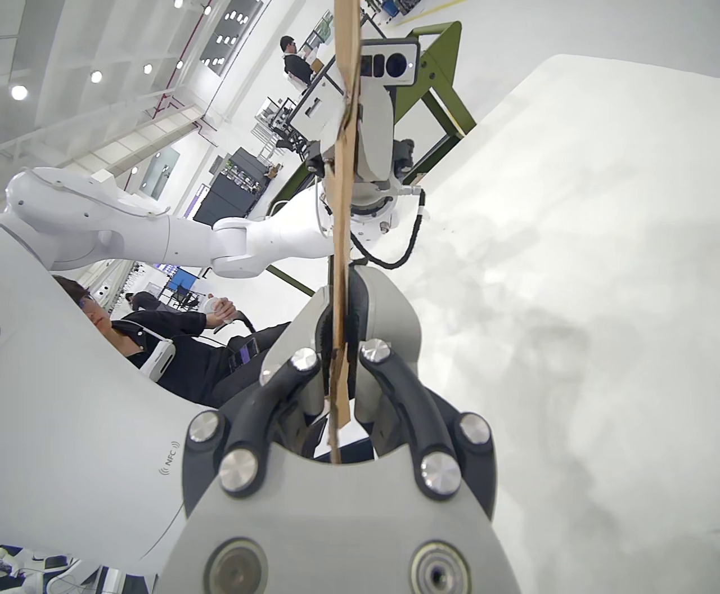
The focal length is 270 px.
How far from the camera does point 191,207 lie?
521.9 cm

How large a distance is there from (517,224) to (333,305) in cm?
37.2

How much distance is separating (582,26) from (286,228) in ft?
7.510

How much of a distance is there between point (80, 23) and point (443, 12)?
15.947ft

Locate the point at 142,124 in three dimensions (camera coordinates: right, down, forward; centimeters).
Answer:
(-392.3, -324.9, 507.2)

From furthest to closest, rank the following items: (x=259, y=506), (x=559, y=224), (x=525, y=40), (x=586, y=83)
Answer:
(x=525, y=40), (x=586, y=83), (x=559, y=224), (x=259, y=506)

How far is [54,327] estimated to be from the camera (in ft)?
0.865

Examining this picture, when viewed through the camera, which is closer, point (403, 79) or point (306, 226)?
point (403, 79)

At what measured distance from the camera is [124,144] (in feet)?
15.557

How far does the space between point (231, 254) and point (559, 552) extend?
1.820ft

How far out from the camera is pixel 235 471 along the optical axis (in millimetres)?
57

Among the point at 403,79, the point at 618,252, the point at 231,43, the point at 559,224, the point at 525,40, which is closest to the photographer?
the point at 403,79

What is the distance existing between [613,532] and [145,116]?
289.78 inches

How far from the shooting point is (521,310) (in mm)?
313

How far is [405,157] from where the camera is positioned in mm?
205

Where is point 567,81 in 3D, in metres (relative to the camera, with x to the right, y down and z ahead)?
(0.367, -0.343, 0.399)

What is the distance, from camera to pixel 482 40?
2226 millimetres

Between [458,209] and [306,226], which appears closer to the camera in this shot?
[306,226]

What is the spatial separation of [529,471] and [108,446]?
42.5 centimetres

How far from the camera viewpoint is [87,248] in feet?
1.271

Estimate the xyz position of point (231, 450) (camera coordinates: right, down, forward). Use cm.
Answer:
(-2.7, 3.7, 6.3)

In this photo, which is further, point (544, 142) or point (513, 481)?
point (544, 142)

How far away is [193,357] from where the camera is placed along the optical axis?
1002mm
